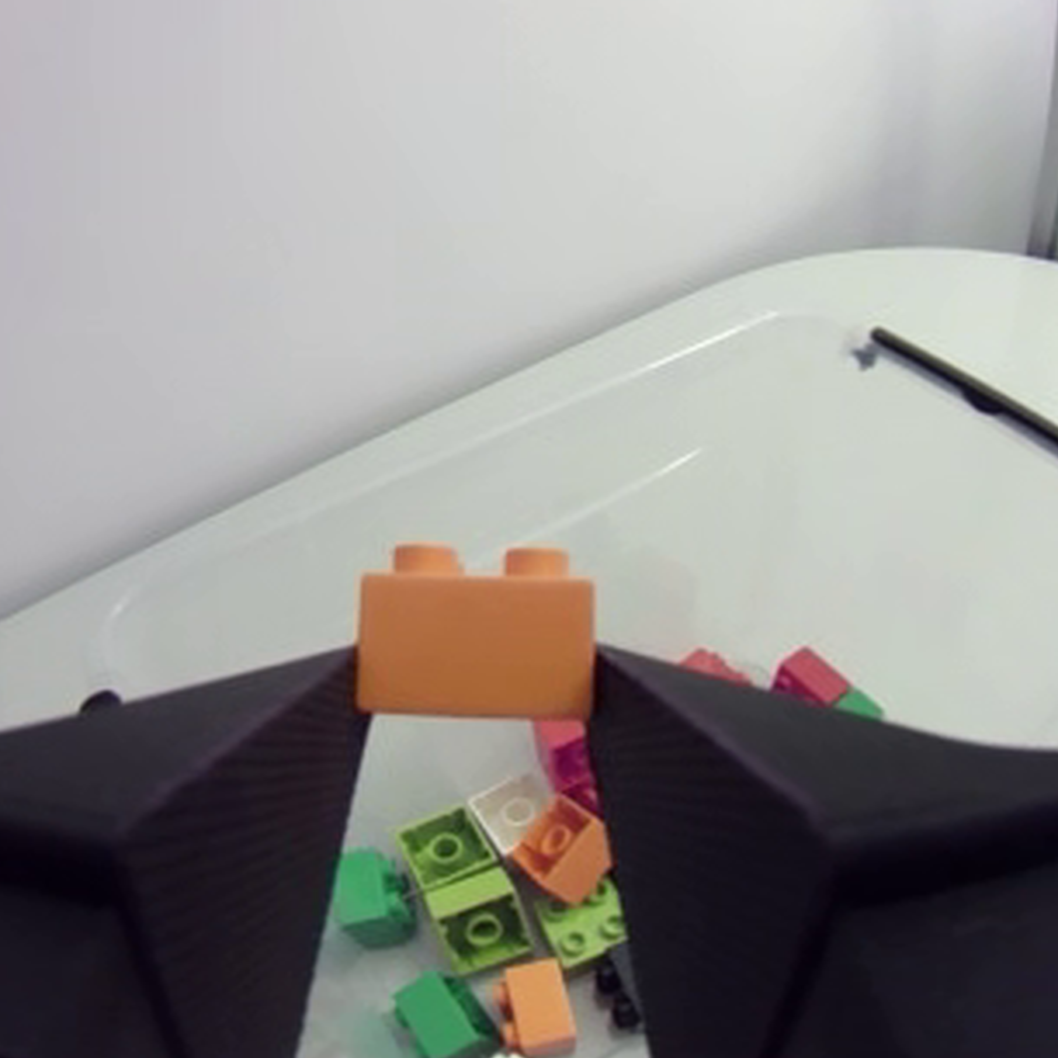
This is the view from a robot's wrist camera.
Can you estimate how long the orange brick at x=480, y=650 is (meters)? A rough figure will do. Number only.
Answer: 0.03
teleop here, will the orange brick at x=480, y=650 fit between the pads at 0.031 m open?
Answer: yes
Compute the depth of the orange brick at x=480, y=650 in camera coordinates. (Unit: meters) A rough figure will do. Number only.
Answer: 0.09
